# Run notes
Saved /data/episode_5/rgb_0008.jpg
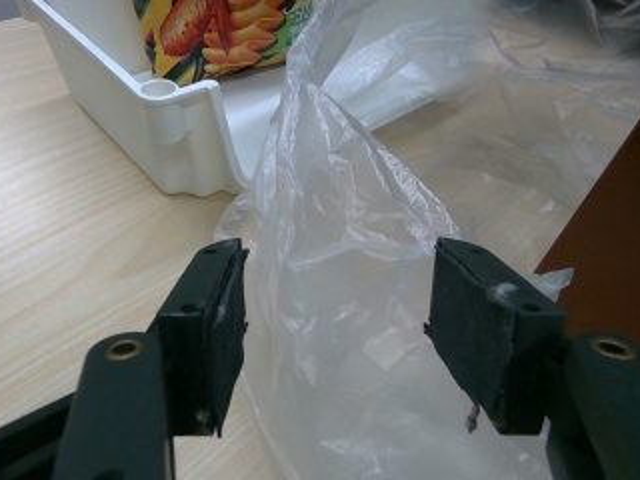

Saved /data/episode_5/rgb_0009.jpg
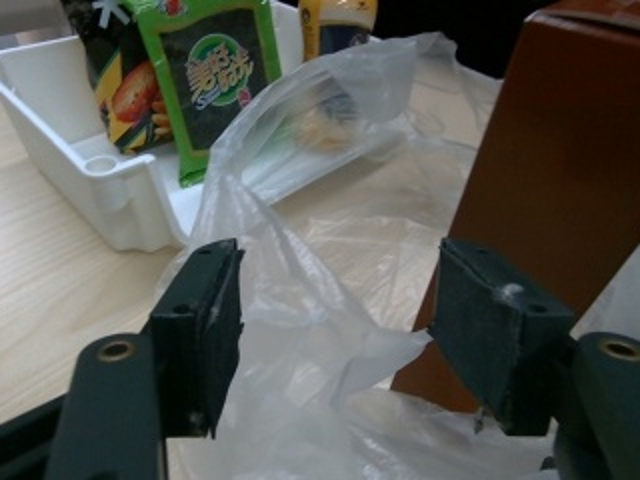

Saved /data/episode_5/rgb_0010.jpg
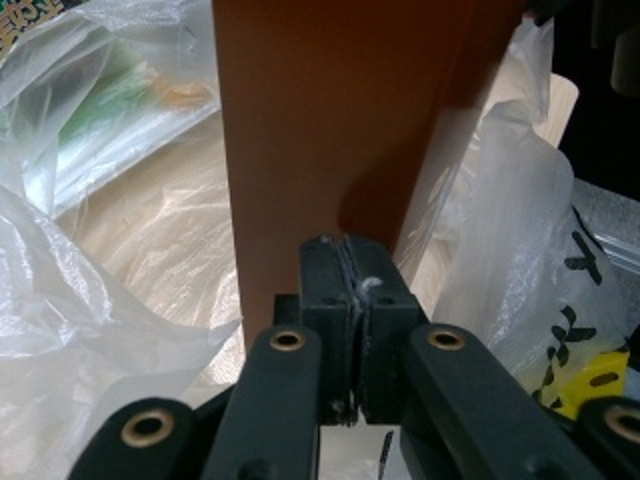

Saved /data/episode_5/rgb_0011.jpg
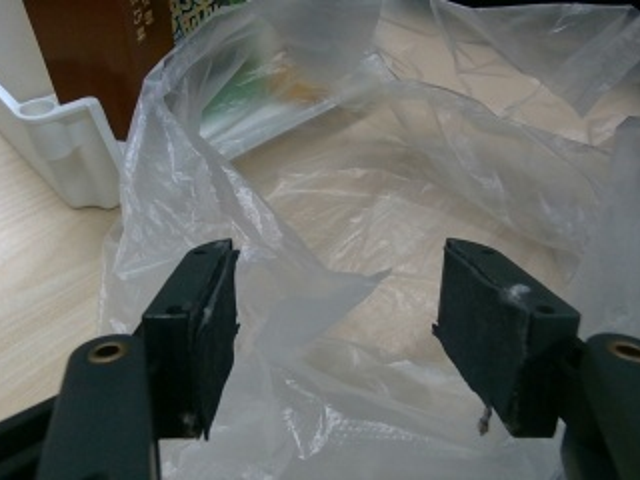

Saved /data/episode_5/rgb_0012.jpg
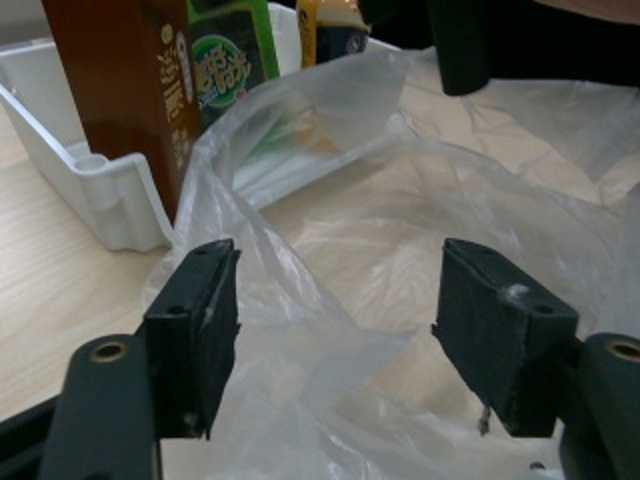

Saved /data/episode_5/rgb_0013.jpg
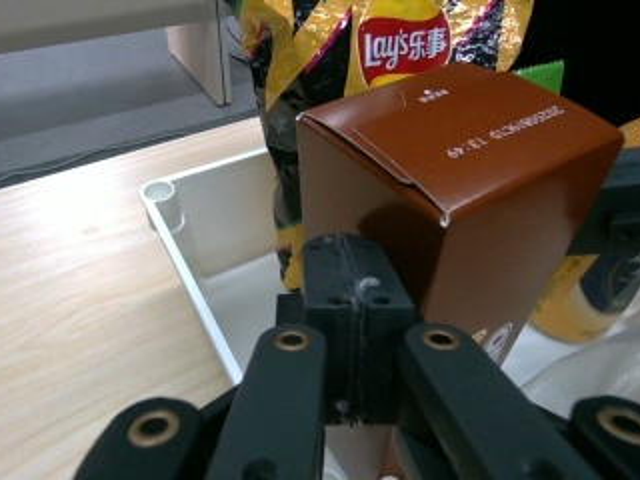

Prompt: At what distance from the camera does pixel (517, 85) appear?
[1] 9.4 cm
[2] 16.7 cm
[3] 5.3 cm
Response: 1

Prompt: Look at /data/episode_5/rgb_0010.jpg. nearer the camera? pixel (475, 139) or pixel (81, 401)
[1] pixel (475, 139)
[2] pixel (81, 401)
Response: 2

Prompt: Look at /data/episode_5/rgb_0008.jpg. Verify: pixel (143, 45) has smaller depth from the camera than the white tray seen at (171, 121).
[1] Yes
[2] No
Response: 2

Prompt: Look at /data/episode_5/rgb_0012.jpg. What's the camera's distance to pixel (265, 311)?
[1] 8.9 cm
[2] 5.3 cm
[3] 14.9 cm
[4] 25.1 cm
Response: 3

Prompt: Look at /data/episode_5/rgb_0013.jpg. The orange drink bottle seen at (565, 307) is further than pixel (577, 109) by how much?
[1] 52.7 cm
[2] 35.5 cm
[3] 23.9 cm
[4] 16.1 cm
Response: 4

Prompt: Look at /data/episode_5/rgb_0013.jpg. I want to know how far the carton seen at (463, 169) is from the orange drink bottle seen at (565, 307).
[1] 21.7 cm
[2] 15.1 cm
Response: 1

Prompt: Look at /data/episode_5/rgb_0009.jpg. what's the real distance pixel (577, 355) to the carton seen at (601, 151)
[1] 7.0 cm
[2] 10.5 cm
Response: 1

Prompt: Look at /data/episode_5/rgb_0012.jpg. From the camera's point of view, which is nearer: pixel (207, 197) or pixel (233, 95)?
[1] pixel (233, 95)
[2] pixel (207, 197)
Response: 2

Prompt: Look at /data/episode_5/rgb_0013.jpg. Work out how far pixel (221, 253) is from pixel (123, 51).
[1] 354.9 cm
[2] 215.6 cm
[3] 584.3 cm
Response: 2

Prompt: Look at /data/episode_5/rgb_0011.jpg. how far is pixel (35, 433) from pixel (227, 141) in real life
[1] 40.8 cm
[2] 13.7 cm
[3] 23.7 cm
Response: 3

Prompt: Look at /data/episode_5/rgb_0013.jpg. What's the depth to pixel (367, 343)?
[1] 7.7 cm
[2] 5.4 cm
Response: 1

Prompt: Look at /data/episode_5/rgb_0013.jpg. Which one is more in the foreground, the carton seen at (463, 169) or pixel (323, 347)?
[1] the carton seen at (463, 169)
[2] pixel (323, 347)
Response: 2

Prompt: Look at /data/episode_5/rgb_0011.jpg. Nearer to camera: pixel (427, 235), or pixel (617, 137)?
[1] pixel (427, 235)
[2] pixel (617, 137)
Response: 2

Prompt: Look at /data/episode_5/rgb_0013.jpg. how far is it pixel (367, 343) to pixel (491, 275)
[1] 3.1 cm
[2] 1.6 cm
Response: 1

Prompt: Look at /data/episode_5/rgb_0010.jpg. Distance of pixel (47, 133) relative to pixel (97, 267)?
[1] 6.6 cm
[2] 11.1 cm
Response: 2

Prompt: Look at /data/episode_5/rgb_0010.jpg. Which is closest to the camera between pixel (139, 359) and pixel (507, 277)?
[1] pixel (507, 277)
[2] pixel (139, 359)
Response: 2

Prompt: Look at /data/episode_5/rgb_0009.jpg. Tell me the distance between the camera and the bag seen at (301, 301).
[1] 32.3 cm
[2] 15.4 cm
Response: 2

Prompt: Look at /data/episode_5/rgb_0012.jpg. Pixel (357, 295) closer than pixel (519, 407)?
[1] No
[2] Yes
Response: 1

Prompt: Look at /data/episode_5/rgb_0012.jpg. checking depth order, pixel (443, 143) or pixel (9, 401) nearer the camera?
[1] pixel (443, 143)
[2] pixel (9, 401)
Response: 2

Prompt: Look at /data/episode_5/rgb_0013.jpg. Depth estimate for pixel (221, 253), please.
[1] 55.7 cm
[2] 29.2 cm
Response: 2

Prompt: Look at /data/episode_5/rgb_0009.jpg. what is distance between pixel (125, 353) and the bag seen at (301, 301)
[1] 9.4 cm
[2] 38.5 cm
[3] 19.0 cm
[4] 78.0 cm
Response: 1

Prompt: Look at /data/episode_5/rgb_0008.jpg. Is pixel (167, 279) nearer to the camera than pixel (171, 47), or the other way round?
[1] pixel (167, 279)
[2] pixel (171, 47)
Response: 1

